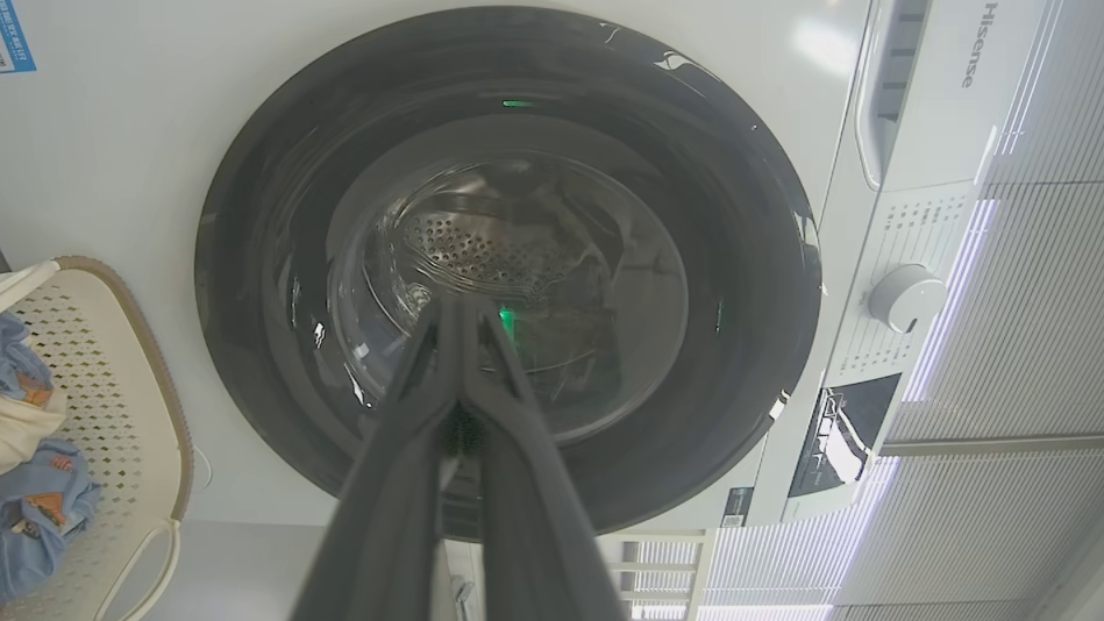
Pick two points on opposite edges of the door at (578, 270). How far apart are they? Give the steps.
Actual size: about 46.3 cm
Opposite edges: (201, 219), (818, 303)
Apparent size = sqrt((818 - 201)^2 + (303 - 219)^2) = 623 px
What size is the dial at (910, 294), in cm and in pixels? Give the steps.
Actual size: about 5.4 cm
Opposite edges: (884, 323), (931, 271)
Apparent size = sqrt((931 - 884)^2 + (323 - 271)^2) = 70 px
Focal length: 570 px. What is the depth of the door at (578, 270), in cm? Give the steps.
Depth = focal length * actual size / apparent size = 570 * 46.3 / 623 = 42.4 cm
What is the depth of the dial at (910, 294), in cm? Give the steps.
Depth = focal length * actual size / apparent size = 570 * 5.4 / 70 = 44.0 cm
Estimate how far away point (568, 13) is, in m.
0.353
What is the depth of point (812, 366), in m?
0.506
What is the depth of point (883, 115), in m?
0.400
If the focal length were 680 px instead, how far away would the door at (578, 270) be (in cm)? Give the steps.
Depth = focal length * actual size / apparent size = 680 * 46.3 / 623 = 50.5 cm
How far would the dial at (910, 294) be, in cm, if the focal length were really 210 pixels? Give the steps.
Depth = focal length * actual size / apparent size = 210 * 5.4 / 70 = 16.2 cm
